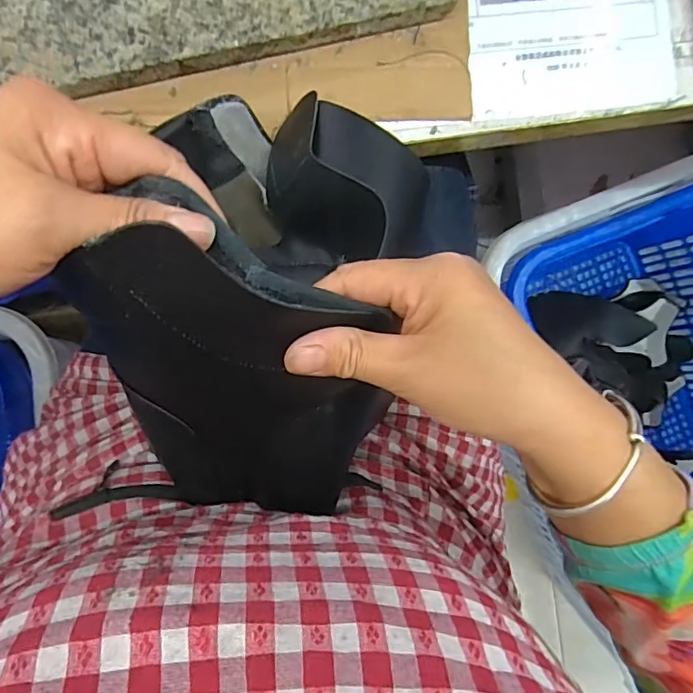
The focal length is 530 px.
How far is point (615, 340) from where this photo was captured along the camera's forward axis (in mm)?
1040

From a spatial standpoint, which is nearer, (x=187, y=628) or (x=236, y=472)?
(x=187, y=628)

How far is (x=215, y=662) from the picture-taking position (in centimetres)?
16.6

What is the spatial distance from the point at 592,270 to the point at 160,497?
108.0cm

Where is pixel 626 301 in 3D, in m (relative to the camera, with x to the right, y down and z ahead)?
(0.557, -0.089, 1.056)

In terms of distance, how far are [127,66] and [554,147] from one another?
0.912 metres

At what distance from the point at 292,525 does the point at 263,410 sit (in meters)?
0.055

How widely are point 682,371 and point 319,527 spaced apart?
1170mm

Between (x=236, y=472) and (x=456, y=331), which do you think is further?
(x=236, y=472)

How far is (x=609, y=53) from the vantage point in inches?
14.74

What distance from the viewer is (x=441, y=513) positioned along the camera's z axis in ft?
1.124

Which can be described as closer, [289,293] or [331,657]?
[331,657]

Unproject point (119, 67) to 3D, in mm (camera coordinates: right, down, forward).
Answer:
(-135, -166, 317)

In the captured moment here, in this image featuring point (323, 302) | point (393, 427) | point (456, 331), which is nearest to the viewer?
point (456, 331)

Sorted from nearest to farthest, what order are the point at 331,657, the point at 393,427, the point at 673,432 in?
the point at 331,657, the point at 393,427, the point at 673,432

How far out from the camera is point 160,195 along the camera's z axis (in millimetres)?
209

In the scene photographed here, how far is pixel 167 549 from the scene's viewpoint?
0.689ft

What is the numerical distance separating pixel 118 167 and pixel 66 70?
0.173m

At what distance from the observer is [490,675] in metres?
0.172

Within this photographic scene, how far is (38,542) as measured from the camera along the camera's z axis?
30.3 centimetres

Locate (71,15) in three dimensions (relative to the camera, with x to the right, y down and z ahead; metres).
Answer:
(-0.162, -0.195, 0.313)

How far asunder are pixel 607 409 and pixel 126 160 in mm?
219

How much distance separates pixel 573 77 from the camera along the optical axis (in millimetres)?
372
